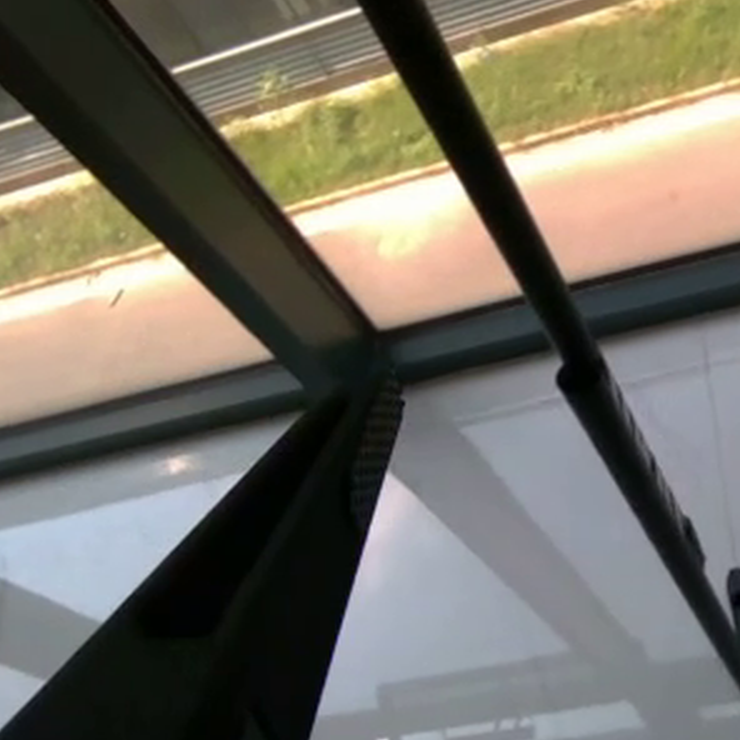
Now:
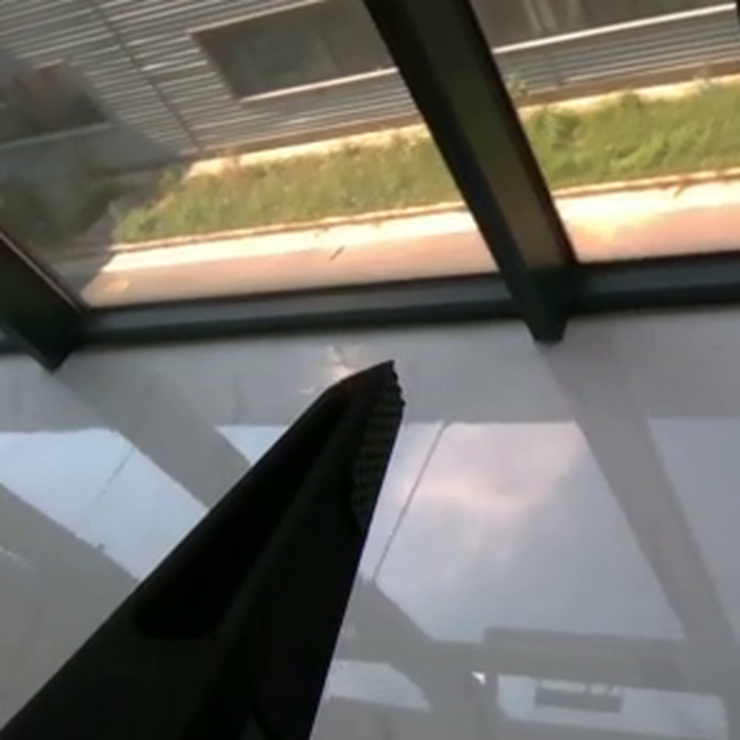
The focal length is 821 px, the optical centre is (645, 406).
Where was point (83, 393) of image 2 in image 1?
out of view
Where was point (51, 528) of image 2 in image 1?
out of view
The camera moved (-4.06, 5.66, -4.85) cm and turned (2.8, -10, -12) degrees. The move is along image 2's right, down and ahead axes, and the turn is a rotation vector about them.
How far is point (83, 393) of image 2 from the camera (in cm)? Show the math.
Match in image 1: out of view, so can't triangulate
Depth by eye ~ 155.6 cm
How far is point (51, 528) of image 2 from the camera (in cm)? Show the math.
Match in image 1: out of view, so can't triangulate
Depth by eye ~ 133.5 cm
